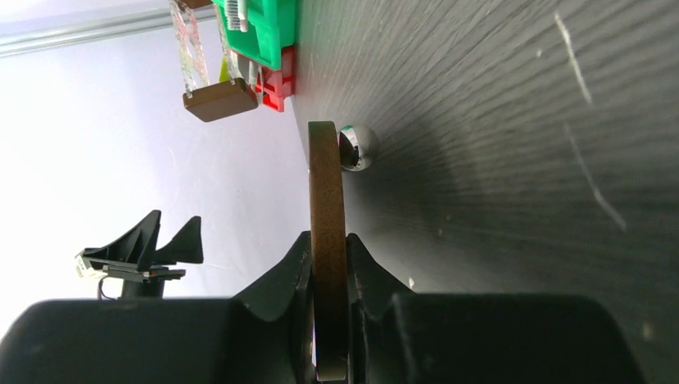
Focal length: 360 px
farther object (the spot at [214, 199] | the spot at [490, 27]): The spot at [214, 199]
distance from camera to the spot at [361, 279]: 9.2 cm
line length the spot at [56, 259] to the spot at [361, 279]: 92.5 cm
